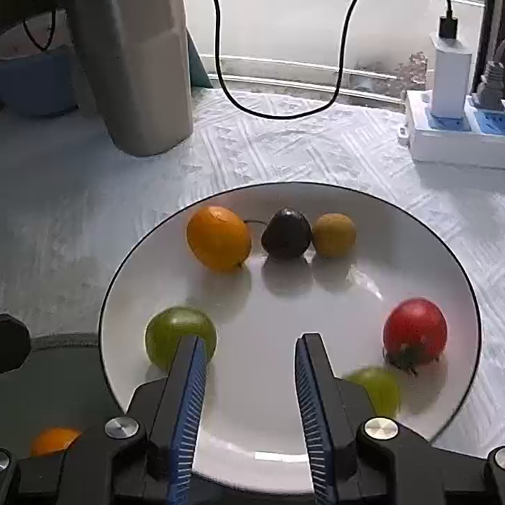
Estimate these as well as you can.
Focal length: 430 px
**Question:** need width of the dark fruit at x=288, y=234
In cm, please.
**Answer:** Somewhere near 2.5cm.

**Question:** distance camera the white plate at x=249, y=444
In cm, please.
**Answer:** It's roughly 17.0cm from the lens.

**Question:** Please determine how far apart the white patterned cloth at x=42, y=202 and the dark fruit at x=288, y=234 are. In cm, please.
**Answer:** approx 20.0cm

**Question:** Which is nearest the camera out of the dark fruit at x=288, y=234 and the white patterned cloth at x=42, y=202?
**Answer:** The dark fruit is closer to the camera.

